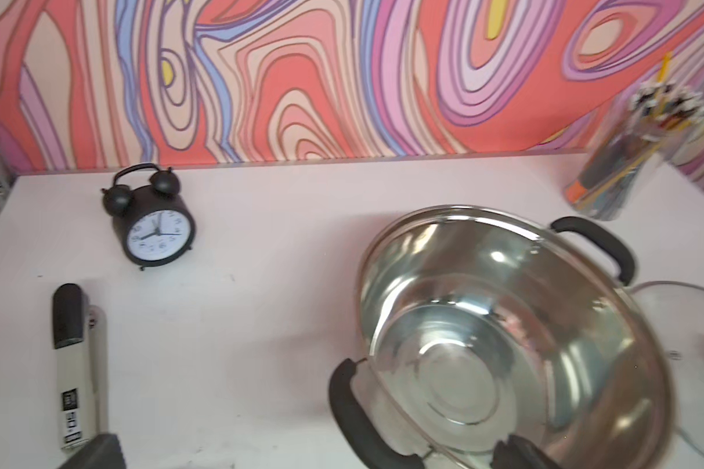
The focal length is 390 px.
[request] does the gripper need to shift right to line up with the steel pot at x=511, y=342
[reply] yep
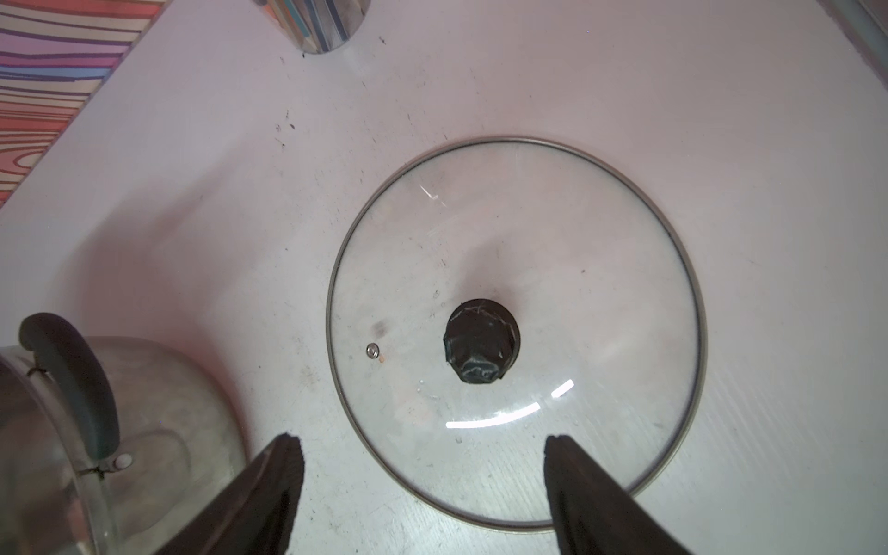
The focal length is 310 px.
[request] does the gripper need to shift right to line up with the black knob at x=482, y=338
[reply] yep
